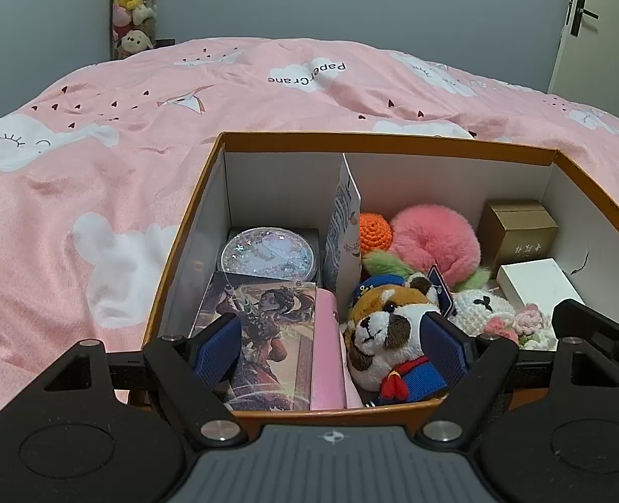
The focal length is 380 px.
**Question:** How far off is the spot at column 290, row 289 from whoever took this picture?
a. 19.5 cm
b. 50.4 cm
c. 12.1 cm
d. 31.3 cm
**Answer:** a

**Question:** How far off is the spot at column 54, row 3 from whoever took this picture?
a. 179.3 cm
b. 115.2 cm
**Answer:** b

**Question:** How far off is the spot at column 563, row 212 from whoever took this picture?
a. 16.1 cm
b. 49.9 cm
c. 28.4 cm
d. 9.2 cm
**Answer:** c

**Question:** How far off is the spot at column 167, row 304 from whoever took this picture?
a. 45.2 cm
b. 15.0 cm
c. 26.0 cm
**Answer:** b

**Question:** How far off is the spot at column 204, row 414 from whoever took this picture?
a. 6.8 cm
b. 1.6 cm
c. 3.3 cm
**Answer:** a

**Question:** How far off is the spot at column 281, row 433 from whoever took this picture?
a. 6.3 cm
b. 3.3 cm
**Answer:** a

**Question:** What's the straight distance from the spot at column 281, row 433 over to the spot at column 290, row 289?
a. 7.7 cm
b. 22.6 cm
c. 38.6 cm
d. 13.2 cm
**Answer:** d

